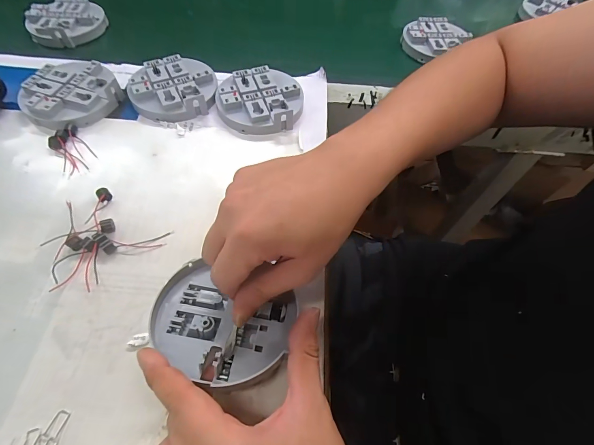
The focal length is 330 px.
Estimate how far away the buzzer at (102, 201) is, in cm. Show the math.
Opposite edges: (84, 223), (112, 196)
True size ≈ 3.7 cm
Apparent size = √((112 − 84)² + (223 − 196)²) = 39 px
Depth = focal length × true size ÷ apparent size = 330 × 3.7 ÷ 39 = 31.3 cm
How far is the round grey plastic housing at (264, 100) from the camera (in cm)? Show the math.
Opposite edges: (215, 99), (303, 99)
True size ≈ 10.5 cm
Apparent size = 303 − 215 = 88 px
Depth = focal length × true size ÷ apparent size = 330 × 10.5 ÷ 88 = 39.4 cm
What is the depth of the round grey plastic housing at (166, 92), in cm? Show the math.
Opposite edges: (126, 87), (217, 87)
True size ≈ 10.9 cm
Apparent size = 217 − 126 = 91 px
Depth = focal length × true size ÷ apparent size = 330 × 10.9 ÷ 91 = 39.5 cm
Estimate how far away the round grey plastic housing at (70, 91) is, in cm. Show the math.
Opposite edges: (17, 103), (122, 90)
True size ≈ 12.2 cm
Apparent size = √((122 − 17)² + (103 − 90)²) = 106 px
Depth = focal length × true size ÷ apparent size = 330 × 12.2 ÷ 106 = 38.0 cm
